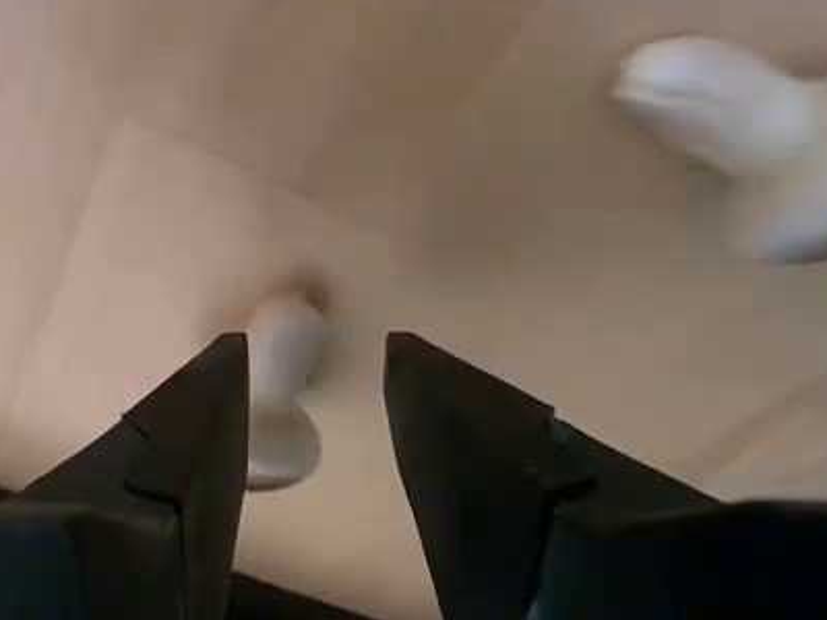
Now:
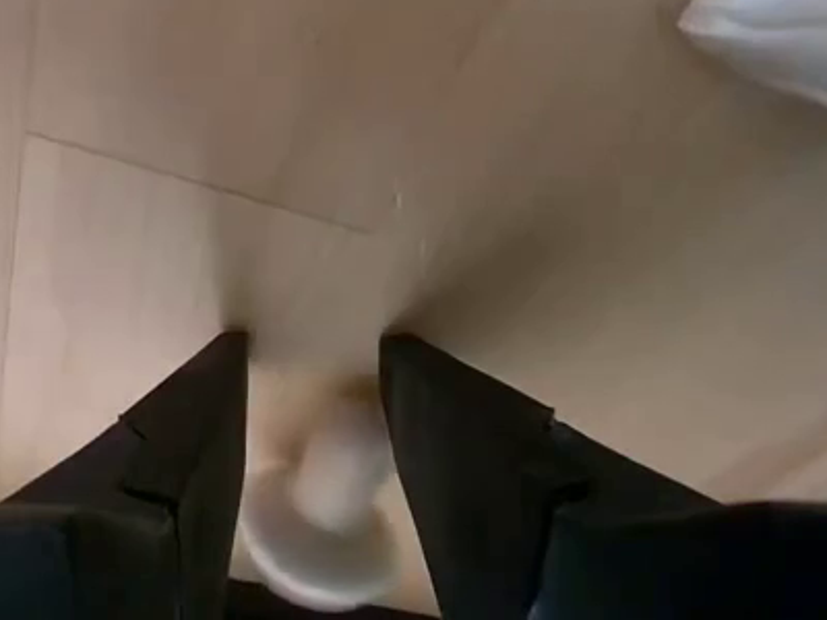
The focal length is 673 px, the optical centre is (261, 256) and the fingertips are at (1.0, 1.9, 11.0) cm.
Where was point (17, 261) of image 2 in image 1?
[83, 221]
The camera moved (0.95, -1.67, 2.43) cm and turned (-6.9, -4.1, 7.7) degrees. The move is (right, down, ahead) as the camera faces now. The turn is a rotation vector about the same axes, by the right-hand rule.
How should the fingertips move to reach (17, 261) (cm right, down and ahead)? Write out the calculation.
Match in image 1: (83, 221)
Lens distortion: small
With the camera's turn undone = (83, 221) rotated by (6.9, 4.1, -7.7) degrees = (123, 161)
Shift in x = 123 - 17 = 106 px
Pixels from centre = 123 - 261 = -138 px
Depth = (focal length * move right - pixels from centre * move ahead) / shift = (673 * 0.95 - (-138) * 2.43) / 106 = (639.35 - (-335.34)) / 106 = 974.69 / 106 = 9.2 cm
Right of the camera = (x - centre x) * depth / focal length = (17 - 261) * 9.2 / 673 = -3.3 cm
Down from the camera = (y - centre y) * depth / focal length = (261 - 256) * 9.2 / 673 = 0.1 cm
Offset = (right, down, depth) - fingertips = (-3.3, 0.1, 9.2) - (1.0, 1.9, 11.0) = (-4.3, -1.8, -1.8) cm
If I closed now, would that point be between the fingertips? no
